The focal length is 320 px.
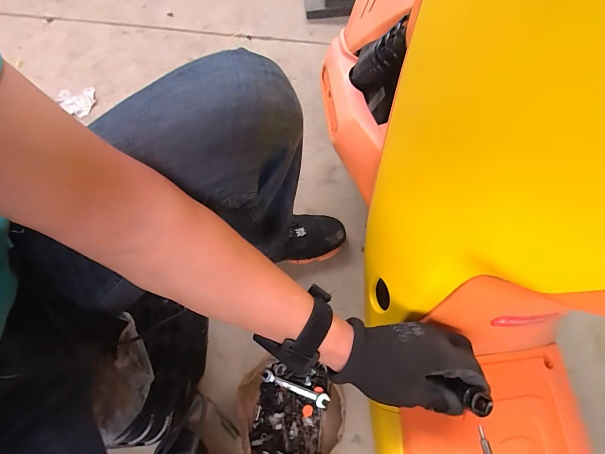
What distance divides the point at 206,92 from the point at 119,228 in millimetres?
118

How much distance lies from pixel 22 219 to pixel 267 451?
570mm

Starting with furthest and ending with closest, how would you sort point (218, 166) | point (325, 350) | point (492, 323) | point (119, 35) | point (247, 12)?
point (247, 12) > point (119, 35) > point (492, 323) > point (325, 350) > point (218, 166)

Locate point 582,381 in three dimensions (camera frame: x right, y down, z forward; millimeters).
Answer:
(548, 303, 636)

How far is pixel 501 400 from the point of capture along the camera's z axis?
369 millimetres

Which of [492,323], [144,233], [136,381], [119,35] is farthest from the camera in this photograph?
[119,35]

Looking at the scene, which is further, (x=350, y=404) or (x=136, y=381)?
(x=350, y=404)

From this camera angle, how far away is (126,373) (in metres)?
0.459

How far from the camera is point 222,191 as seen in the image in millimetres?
286

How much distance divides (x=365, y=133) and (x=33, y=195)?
0.386 meters

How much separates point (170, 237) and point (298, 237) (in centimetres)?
40.8

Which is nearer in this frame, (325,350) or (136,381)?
(325,350)

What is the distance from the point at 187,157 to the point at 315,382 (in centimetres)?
52.2

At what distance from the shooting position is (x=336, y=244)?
0.661m

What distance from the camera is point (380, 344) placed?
30.3 cm

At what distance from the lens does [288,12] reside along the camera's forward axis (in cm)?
98.5

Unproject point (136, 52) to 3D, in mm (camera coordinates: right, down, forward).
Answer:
(-479, -505, 937)

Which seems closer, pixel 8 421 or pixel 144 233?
pixel 144 233

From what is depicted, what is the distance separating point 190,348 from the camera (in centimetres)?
59.7

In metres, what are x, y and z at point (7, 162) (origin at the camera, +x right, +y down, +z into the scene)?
(-0.162, -0.036, 0.178)

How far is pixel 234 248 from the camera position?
0.887 ft

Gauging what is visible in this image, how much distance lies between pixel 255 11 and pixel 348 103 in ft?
2.608

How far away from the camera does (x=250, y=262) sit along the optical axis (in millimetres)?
275
